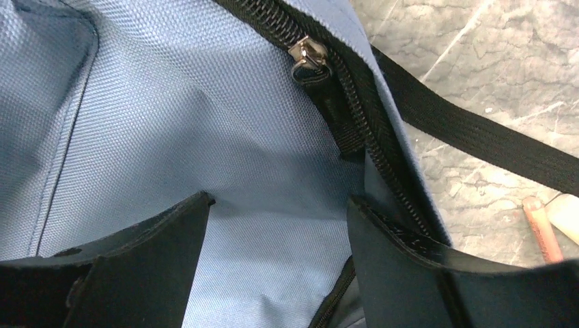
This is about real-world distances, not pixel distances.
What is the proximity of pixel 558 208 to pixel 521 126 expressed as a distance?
2.74 inches

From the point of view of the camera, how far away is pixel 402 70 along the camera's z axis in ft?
0.58

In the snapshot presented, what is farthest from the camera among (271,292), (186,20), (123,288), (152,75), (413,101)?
(271,292)

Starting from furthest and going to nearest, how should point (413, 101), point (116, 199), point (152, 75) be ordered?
point (413, 101) → point (116, 199) → point (152, 75)

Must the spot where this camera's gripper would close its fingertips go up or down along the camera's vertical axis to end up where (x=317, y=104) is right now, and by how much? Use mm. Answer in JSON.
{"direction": "up", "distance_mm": 44}

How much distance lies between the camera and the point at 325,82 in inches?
4.52

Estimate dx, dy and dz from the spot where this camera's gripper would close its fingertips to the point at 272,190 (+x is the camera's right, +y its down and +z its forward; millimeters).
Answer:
(-3, -4, 12)

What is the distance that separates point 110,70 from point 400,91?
15.9cm

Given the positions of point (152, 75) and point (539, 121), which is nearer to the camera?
point (152, 75)

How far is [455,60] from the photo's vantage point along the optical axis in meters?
0.18

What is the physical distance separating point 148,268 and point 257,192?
8.2 cm

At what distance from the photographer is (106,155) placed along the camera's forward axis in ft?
0.48

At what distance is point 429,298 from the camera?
0.204 ft

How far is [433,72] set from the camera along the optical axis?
18.0cm

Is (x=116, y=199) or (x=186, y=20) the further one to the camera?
(x=116, y=199)

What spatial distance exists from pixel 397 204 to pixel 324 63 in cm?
6.3

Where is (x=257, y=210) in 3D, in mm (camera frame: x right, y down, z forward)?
(-18, 26, 175)

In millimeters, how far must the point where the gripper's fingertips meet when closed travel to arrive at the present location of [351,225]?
38

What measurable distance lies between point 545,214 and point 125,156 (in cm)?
27.3

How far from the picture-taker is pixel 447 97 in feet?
0.61

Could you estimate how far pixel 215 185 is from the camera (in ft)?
0.53

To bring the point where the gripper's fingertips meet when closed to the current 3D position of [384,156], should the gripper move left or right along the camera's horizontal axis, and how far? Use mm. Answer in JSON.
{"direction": "right", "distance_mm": 43}

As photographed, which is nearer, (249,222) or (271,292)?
(249,222)

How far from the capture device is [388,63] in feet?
0.58

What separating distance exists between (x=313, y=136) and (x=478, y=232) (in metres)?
0.17

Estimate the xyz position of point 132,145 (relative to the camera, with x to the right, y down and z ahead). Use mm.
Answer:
(-77, -10, 145)

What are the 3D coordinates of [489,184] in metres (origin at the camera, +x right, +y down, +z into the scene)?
(0.143, 0.014, 0.209)
